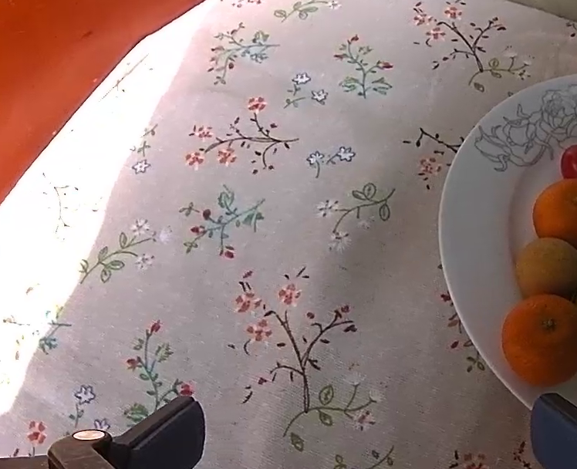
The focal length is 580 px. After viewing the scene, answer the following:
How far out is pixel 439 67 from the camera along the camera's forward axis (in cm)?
30.6

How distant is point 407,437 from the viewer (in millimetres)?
204

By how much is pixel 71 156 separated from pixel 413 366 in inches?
9.13

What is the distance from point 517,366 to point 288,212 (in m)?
0.13

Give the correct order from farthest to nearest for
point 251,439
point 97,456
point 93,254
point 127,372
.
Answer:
point 93,254 → point 127,372 → point 251,439 → point 97,456

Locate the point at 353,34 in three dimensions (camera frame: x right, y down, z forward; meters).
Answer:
(0.037, -0.123, 0.337)

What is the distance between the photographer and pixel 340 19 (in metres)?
0.35

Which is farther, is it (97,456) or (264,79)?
(264,79)

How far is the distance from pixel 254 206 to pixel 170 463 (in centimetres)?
17.3

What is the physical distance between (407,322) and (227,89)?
17.8 cm

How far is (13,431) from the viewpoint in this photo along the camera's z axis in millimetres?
236

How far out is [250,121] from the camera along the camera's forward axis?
1.020 feet

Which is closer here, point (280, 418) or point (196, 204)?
point (280, 418)

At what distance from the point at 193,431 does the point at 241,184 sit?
0.17 metres

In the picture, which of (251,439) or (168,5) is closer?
(251,439)

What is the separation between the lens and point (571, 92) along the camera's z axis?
0.26 meters

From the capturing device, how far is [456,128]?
0.926 feet

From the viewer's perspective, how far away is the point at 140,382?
9.39 inches

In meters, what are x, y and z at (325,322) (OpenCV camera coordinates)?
(0.015, 0.036, 0.235)

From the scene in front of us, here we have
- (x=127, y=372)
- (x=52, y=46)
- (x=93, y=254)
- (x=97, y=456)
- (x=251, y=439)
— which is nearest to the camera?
(x=97, y=456)

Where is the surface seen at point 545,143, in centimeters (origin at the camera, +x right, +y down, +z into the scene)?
(12.2, -4.5, 25.3)

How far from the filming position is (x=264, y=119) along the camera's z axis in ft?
1.02

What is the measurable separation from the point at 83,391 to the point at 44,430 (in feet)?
0.09
